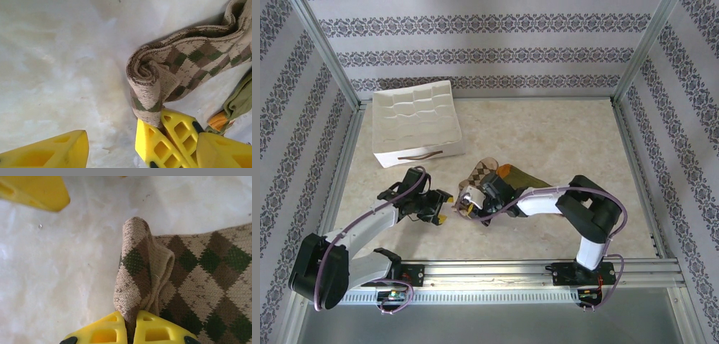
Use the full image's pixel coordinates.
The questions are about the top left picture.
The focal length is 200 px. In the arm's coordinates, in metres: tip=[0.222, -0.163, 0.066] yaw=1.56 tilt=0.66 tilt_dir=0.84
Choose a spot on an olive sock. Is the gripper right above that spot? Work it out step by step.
Olive sock: at (246, 96)
Where the gripper would land: (100, 66)
Gap right in the picture ≈ 0.219 m
Gap up in the picture ≈ -0.180 m
Picture right, in the arm's axes = (cos(yaw), sin(yaw)) = (cos(1.56), sin(1.56)) = (0.011, 1.000)
Picture up, in the arm's axes = (-sin(yaw), cos(yaw)) = (-1.000, 0.011)
Move = gap right × picture right + gap up × picture up = 0.219 × (0.011, 1.000) + (-0.180) × (-1.000, 0.011) = (0.182, 0.217) m
Target = tip + move = (0.222, -0.163) + (0.182, 0.217) = (0.404, 0.054) m
Length of the move = √(0.182² + 0.217²) = 0.283 m
Lined up (within 0.02 m)? 0.283 ≥ 0.02, so no
